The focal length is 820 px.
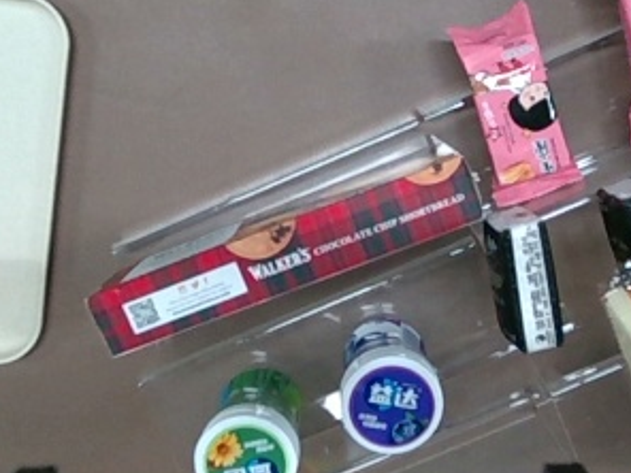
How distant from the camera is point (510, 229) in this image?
1.452 ft

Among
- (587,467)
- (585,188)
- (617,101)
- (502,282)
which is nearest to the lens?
(502,282)

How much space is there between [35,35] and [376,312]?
309 mm

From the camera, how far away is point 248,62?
1.898 feet

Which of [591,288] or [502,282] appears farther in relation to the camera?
[591,288]

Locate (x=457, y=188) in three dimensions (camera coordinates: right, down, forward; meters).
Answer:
(0.083, -0.028, 0.473)

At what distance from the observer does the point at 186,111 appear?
58.6cm

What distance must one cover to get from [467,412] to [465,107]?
0.223m

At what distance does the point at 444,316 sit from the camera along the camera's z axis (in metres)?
0.586

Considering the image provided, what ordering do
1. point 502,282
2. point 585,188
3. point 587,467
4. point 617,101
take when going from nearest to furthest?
1. point 502,282
2. point 585,188
3. point 617,101
4. point 587,467

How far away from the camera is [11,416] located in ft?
2.055

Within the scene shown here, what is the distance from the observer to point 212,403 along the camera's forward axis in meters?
0.614

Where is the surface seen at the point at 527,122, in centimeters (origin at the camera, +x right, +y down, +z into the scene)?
(13.4, -7.2, 50.9)

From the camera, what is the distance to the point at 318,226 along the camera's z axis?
0.480 m

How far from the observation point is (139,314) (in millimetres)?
495

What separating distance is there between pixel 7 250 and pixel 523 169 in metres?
0.369

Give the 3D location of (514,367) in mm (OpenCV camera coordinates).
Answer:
(144, 94, 591)

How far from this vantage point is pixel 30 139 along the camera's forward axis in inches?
23.31

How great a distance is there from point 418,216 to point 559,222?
0.152 m

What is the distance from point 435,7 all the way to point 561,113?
4.62 inches

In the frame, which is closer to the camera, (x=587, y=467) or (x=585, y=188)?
(x=585, y=188)

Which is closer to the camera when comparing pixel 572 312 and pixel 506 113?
pixel 506 113

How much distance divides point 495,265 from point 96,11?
32.9 cm
